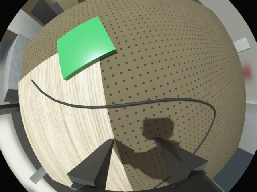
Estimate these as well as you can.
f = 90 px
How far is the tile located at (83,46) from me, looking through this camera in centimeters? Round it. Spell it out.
eleven centimetres
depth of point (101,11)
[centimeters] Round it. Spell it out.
eleven centimetres
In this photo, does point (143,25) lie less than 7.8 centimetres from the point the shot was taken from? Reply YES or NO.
NO
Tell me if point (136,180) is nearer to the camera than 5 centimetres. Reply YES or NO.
NO
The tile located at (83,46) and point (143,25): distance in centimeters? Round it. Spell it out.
eleven centimetres
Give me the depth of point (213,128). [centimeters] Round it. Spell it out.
thirteen centimetres
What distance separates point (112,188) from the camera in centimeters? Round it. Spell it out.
twelve centimetres
